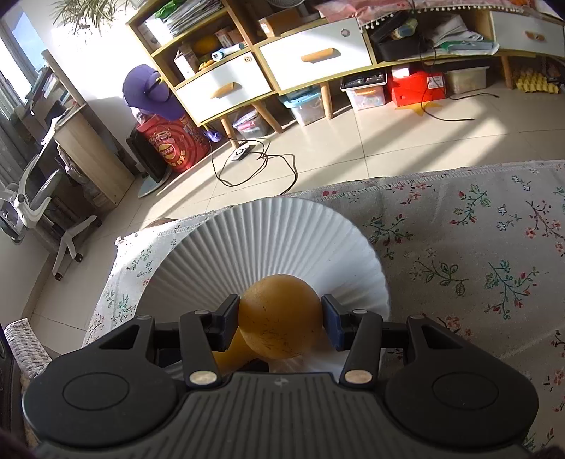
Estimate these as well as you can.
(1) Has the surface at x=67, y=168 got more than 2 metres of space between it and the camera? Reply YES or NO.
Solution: NO
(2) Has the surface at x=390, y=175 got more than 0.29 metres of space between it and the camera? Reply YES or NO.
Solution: YES
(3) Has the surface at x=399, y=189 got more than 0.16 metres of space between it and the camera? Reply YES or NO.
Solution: YES
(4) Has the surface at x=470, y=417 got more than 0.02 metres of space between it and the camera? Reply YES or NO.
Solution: YES
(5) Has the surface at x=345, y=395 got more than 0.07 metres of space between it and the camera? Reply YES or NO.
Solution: NO
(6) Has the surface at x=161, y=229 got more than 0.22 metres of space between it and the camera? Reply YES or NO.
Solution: YES
